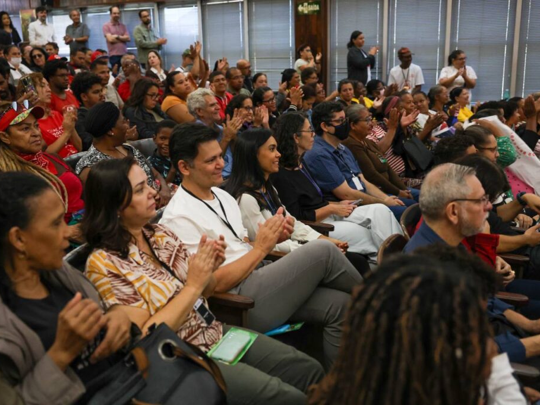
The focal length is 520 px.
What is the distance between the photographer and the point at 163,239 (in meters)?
1.86

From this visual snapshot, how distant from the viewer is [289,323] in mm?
2151

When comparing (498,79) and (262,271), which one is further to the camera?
(498,79)

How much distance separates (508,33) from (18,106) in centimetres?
790

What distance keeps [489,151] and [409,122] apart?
126 centimetres

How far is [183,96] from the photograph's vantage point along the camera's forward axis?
482 cm

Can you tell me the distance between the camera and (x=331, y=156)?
11.8 ft

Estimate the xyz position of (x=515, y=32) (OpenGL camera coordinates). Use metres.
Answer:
(3.85, 2.66, -8.17)

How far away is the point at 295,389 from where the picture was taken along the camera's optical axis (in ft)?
5.36

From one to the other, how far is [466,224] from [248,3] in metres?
8.40

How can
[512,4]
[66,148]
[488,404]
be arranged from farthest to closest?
[512,4] → [66,148] → [488,404]

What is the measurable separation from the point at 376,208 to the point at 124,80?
4.14m

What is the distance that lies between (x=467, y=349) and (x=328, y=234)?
6.94 feet

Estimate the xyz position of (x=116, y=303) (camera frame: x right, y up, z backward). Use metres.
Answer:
(-0.47, -0.30, -1.57)

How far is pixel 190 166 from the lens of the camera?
2.27m

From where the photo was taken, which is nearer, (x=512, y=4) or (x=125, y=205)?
(x=125, y=205)

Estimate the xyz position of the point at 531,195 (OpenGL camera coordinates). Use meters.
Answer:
(1.45, 0.04, -2.89)

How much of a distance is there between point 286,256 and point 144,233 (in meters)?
0.63

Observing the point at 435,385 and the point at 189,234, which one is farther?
the point at 189,234

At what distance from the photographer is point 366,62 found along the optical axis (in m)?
8.00

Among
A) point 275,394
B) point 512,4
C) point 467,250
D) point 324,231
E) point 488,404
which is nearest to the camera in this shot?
point 488,404

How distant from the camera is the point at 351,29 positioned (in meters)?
8.92

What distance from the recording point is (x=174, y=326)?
1589 millimetres
